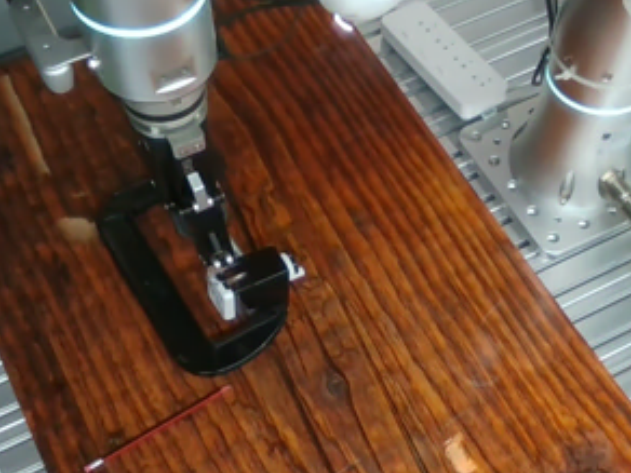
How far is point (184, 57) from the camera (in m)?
0.744
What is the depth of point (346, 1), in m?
0.663
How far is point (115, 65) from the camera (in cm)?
74.0
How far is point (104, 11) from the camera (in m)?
0.692
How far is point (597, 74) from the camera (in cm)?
106.2
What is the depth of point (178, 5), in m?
0.703
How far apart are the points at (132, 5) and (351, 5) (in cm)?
15.1
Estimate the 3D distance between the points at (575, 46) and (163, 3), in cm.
51.7
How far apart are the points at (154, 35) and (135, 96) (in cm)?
6.3
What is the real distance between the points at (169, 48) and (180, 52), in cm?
1.1
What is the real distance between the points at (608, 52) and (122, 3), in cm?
55.0
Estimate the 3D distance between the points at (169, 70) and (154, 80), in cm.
1.5
